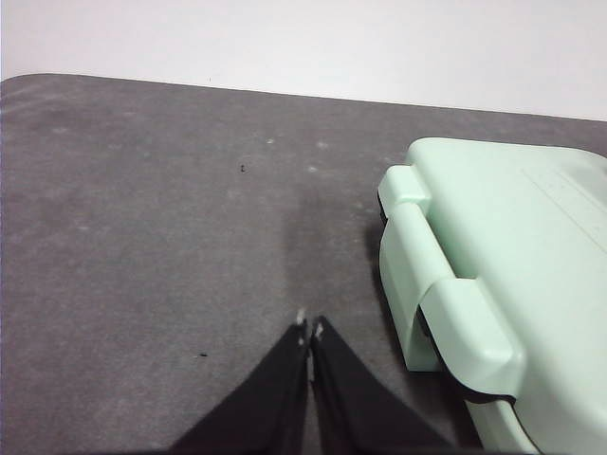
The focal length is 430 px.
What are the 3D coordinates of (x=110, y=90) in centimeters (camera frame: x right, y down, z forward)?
(-27.8, -19.1, 60.2)

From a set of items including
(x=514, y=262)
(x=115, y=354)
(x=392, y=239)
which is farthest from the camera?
(x=392, y=239)

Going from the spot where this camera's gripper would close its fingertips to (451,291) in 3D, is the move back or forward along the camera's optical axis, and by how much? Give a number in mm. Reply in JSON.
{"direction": "forward", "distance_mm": 81}

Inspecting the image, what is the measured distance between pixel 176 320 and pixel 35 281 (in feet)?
0.330

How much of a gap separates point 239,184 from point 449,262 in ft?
0.792

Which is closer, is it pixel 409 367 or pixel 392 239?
pixel 409 367

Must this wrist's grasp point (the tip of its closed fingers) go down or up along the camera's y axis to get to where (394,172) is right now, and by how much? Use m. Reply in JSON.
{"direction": "up", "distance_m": 0.069}

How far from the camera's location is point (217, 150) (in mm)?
478

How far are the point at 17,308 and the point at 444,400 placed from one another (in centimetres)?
25.6

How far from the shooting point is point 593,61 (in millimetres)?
688

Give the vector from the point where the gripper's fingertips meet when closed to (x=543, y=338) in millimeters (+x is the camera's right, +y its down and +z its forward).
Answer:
(91, 14, 48)

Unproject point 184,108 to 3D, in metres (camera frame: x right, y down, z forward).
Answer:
(-0.169, -0.160, 0.579)

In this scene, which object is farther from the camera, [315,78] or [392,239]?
[315,78]

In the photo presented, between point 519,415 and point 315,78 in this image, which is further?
point 315,78

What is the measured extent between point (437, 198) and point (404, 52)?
0.469 m

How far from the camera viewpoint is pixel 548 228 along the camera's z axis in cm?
23.7

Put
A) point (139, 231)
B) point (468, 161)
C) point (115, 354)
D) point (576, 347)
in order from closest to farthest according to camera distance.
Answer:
1. point (576, 347)
2. point (115, 354)
3. point (468, 161)
4. point (139, 231)

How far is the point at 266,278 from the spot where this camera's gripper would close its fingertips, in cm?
18.9

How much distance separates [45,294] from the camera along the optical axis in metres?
0.273

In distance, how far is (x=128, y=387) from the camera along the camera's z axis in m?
0.226

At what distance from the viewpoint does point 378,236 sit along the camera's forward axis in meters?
0.370

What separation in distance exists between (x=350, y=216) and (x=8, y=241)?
0.877 feet

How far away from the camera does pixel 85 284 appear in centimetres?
28.3

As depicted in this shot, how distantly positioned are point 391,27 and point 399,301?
0.516 meters

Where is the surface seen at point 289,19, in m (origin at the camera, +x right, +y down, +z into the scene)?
(-0.030, -0.299, 0.620)

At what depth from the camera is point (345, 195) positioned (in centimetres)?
42.4

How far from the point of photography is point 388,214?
28.5 centimetres
